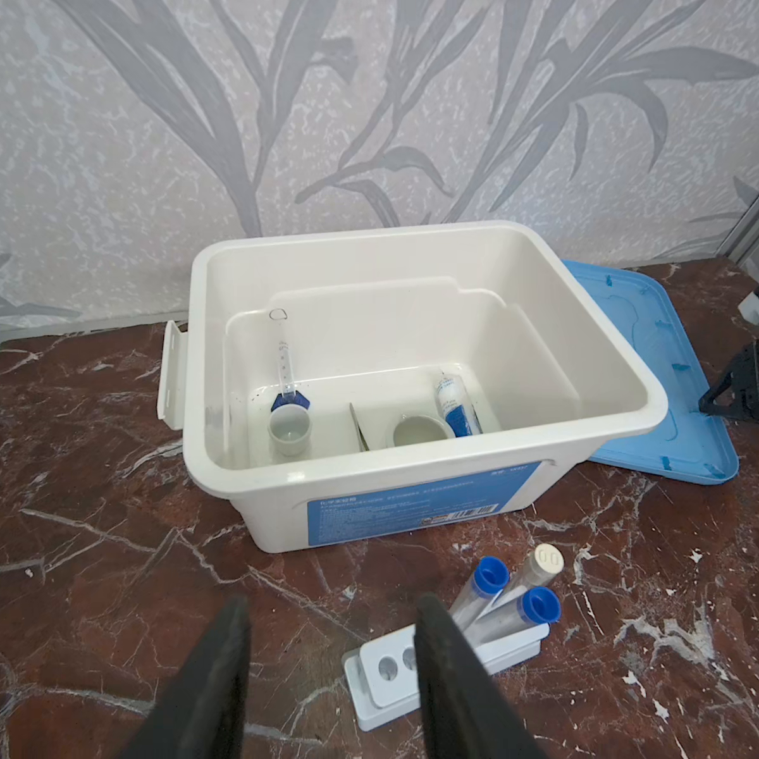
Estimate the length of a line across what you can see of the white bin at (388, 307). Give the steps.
Real span ≈ 35.0 cm
Edge pixels: (158, 412), (621, 335)
Apparent span = √((621 − 158)² + (412 − 335)²) = 469 px
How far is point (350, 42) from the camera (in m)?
0.43
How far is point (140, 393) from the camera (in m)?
0.50
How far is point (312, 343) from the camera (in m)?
0.48
